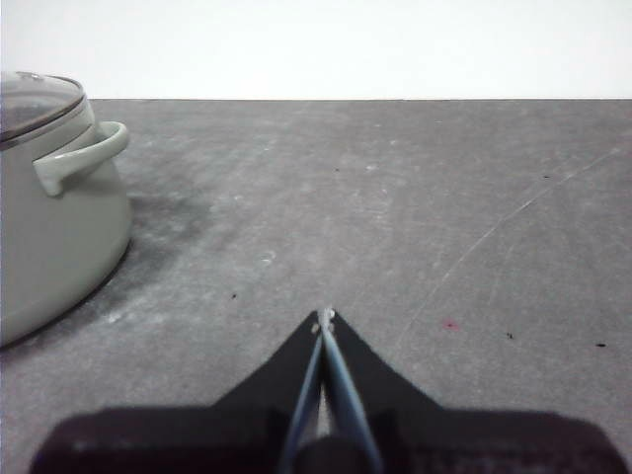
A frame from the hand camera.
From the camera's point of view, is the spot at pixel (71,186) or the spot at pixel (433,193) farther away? The spot at pixel (433,193)
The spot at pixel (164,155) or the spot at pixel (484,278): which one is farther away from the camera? The spot at pixel (164,155)
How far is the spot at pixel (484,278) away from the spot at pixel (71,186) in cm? 29.6 centimetres
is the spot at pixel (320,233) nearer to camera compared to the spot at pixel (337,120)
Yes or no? Yes
